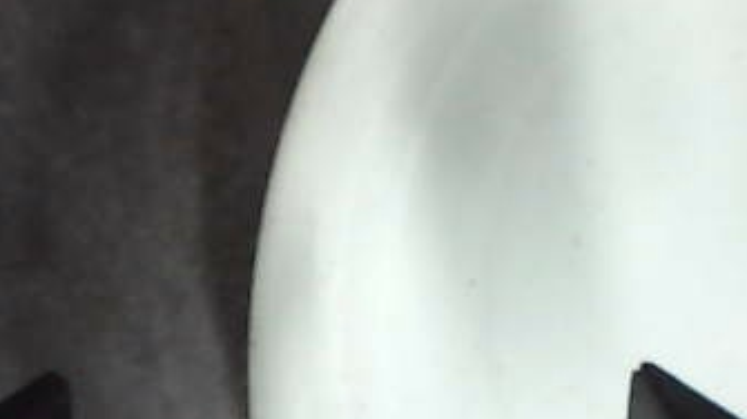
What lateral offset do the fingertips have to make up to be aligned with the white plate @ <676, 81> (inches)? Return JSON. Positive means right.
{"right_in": 2.1}
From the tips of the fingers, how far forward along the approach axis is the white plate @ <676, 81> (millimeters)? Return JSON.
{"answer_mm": 57}
